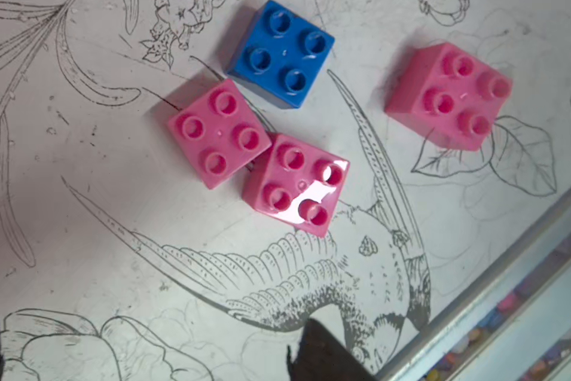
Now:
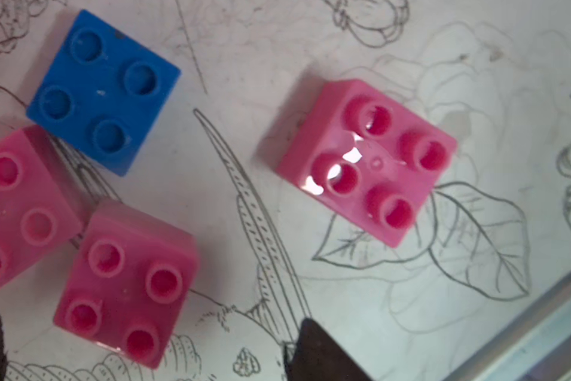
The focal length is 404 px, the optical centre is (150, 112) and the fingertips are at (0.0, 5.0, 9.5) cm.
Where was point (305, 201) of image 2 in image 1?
[405, 131]
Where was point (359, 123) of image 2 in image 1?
[452, 68]
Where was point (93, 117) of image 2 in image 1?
[282, 68]
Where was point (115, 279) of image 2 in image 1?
[300, 173]
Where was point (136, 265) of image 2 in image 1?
[312, 164]
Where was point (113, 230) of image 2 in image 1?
[295, 143]
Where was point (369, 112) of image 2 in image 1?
[459, 61]
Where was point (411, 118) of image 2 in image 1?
[484, 65]
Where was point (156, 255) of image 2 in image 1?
[323, 158]
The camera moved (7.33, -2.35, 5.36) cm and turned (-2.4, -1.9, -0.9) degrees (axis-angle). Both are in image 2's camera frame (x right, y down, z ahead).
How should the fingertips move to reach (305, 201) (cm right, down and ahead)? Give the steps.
Match in image 1: (405, 131)
Lens distortion: small
Corrected for the turn = (405, 131) rotated by (2.4, 1.9, 0.9) degrees = (424, 118)
Disparity in x = 424 - 305 = 119 px
Pixels from centre = 424 - 150 = 274 px
Depth = (focal length × move right - pixels from centre × move ahead) / disparity = (404 × 7.33 - 274 × 5.36) / 119 = (2961.32 - 1468.64) / 119 = 1492.68 / 119 = 12.5 cm
Right of the camera ≈ 4.8 cm
Down from the camera ≈ 2.6 cm
Offset = (right, down, depth) - fingertips = (4.8, 2.6, 12.5) - (0.0, 5.0, 9.5) = (4.8, -2.4, 3.0) cm
Between the fingers? no
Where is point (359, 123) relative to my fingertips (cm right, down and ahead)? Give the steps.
Match in image 1: (452, 68)
Lens distortion: small
Corrected for the turn = (452, 68) rotated by (2.4, 1.9, 0.9) degrees = (476, 54)
Disparity in x = 476 - 359 = 117 px
Pixels from centre = 476 - 150 = 326 px
Depth = (focal length × move right - pixels from centre × move ahead) / disparity = (404 × 7.33 - 326 × 5.36) / 117 = (2961.32 - 1747.36) / 117 = 1213.96 / 117 = 10.4 cm
Right of the camera = (x - centre x) × depth / focal length = (359 - 150) × 10.4 / 404 = 5.4 cm
Down from the camera = (y - centre y) × depth / focal length = (123 - 112) × 10.4 / 404 = 0.3 cm
Offset = (right, down, depth) - fingertips = (5.4, 0.3, 10.4) - (0.0, 5.0, 9.5) = (5.4, -4.7, 0.9) cm
Between the fingers? no
